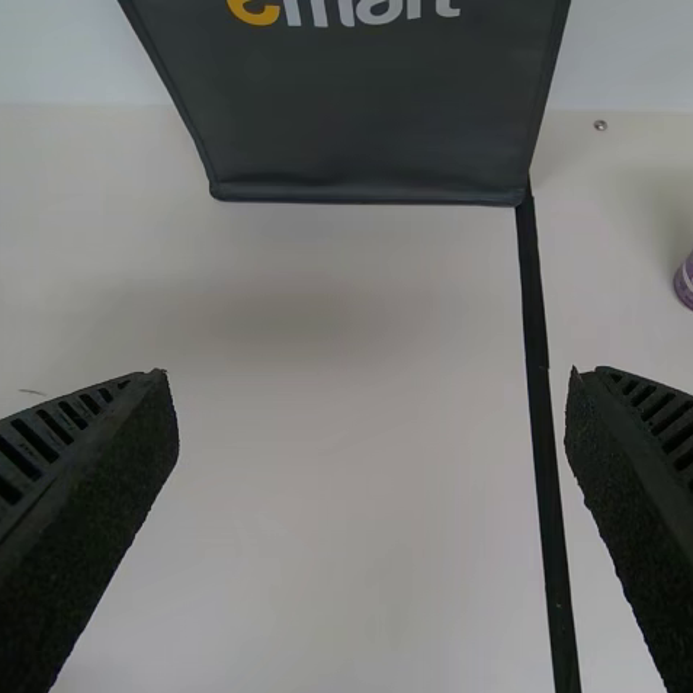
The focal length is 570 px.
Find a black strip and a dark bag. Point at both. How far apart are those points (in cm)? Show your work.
Black strip: at (538, 349), depth ≈ 47.9 cm
Dark bag: at (313, 100), depth ≈ 44.4 cm
Offset in the image plane ≈ 26.7 cm
Depth offset = 47.9 - 44.4 = 3.5 cm
Total distance = √(offset in the image plane² + depth offset²) = √(26.7² + 3.5²) = 26.9 cm
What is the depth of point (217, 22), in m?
0.39
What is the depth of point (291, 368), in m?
0.47
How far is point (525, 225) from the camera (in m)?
0.53
